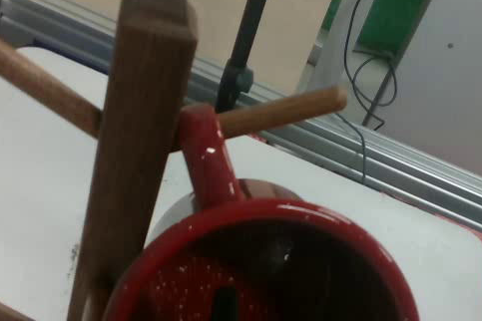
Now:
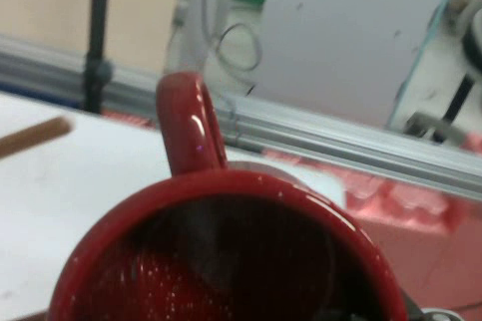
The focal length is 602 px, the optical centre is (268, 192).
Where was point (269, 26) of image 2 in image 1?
[412, 63]
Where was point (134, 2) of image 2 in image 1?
[280, 18]
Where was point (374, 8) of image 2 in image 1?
out of view
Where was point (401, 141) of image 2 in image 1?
out of view
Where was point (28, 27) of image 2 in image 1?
hidden
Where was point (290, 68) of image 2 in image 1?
[426, 110]
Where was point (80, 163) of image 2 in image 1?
hidden
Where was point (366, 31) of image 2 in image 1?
out of view
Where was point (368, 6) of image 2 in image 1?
out of view
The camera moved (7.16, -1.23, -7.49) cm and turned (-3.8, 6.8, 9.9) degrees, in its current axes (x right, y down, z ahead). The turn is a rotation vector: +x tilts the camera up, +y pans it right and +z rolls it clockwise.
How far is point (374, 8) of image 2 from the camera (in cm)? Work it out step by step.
Match in image 1: out of view, so can't triangulate
Depth by eye ~ 106.7 cm
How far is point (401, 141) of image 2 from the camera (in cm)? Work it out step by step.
Match in image 1: out of view, so can't triangulate
Depth by eye ~ 103.8 cm
